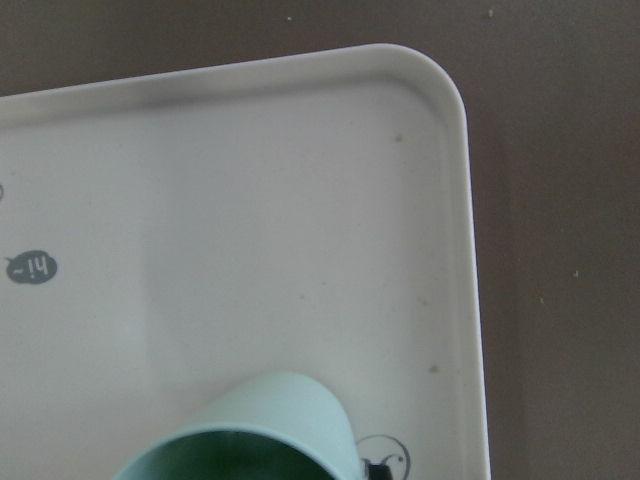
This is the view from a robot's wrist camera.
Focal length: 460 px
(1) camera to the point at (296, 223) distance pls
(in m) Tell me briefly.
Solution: The distance between the lens and the point at (296, 223) is 0.200 metres.
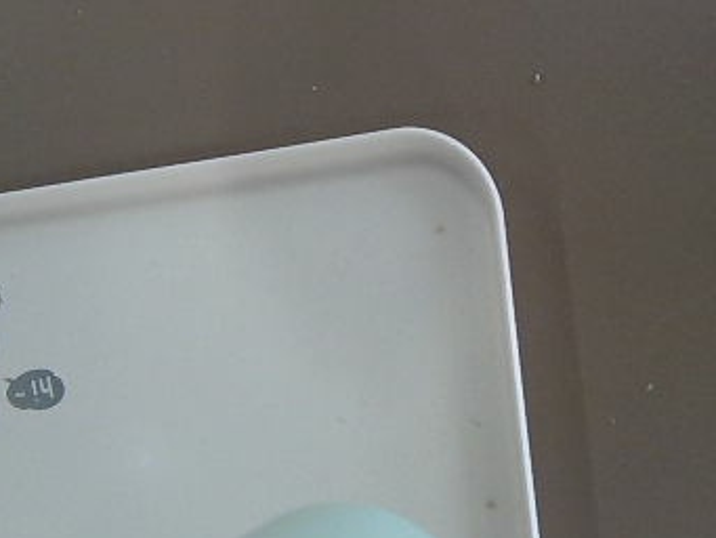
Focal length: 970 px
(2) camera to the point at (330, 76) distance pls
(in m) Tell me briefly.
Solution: The distance between the lens and the point at (330, 76) is 0.358 metres.
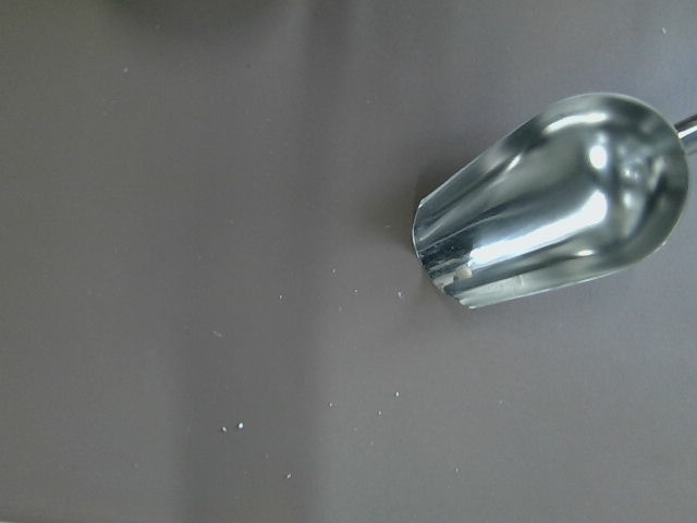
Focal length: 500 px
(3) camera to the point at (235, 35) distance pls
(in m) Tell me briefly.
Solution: The distance between the lens and the point at (235, 35) is 0.313 metres.
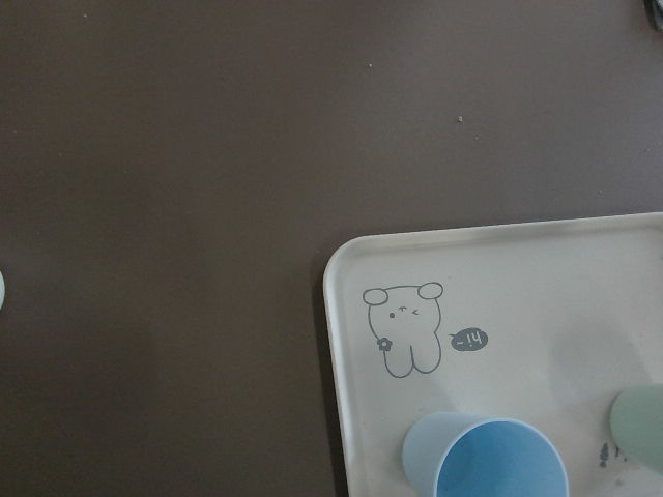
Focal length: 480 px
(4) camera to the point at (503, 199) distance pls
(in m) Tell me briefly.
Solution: The distance between the lens and the point at (503, 199) is 0.372 metres.
